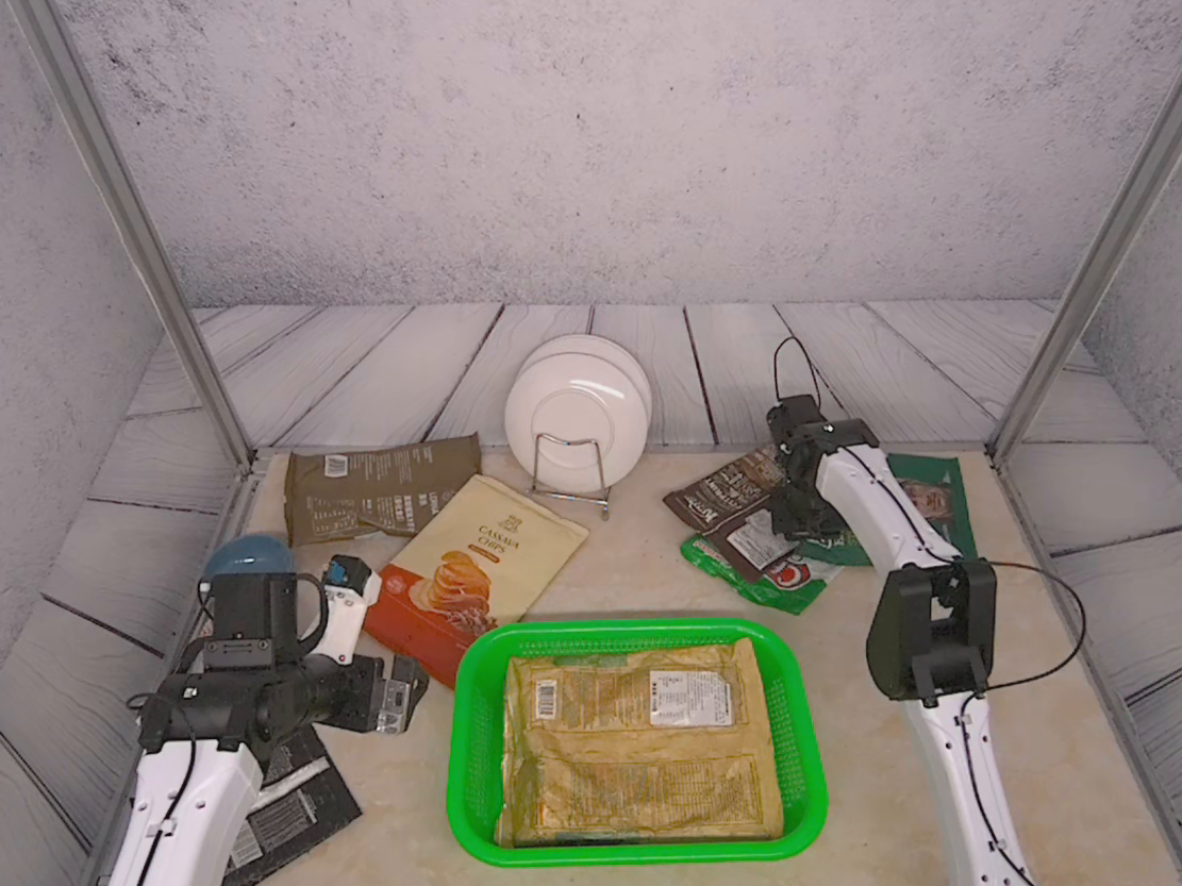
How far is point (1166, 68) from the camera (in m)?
0.860
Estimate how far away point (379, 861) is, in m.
0.854
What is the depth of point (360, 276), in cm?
105.2
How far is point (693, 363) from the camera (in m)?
1.144
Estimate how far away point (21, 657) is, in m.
0.779
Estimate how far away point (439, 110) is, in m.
0.889
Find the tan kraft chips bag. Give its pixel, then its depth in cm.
(656, 742), 88.6 cm
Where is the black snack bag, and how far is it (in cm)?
(304, 798), 88.4 cm
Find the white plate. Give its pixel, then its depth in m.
(578, 414), 1.087 m
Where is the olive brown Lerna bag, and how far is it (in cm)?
(382, 489), 117.1 cm
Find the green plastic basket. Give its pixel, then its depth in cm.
(478, 674), 89.4 cm
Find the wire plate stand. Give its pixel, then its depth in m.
(604, 499), 1.144 m
